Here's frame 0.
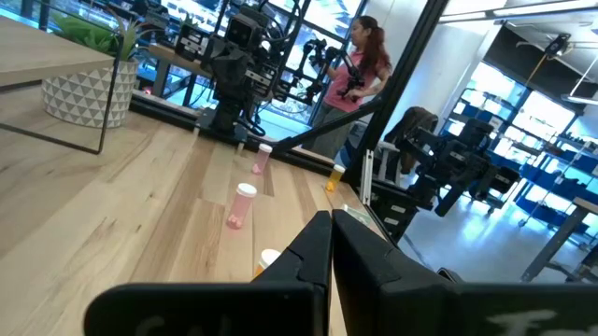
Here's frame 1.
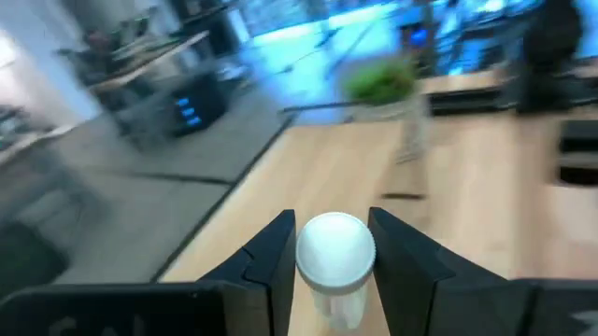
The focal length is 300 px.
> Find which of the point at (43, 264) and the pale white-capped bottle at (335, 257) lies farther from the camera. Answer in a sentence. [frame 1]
Between the point at (43, 264) and the pale white-capped bottle at (335, 257), the more distant from the lens is the point at (43, 264).
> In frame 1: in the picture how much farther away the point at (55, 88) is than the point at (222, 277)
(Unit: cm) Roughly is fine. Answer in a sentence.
Depth-wise, the point at (55, 88) exceeds the point at (222, 277) by 347 centimetres.
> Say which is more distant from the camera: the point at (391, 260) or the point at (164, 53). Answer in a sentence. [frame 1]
Given the point at (391, 260) and the point at (164, 53), the farther one from the lens is the point at (164, 53).
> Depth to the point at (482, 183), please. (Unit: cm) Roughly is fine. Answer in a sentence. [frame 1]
The z-distance from the camera to the point at (482, 183) is 46 centimetres.
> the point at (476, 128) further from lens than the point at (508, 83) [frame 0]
No
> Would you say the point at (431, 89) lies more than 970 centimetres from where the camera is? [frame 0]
No
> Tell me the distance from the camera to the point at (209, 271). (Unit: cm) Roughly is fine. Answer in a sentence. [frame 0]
The point at (209, 271) appears at a camera distance of 33 centimetres.
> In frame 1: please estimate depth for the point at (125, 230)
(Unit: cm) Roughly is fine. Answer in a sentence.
Looking through the camera, the point at (125, 230) is about 221 centimetres away.
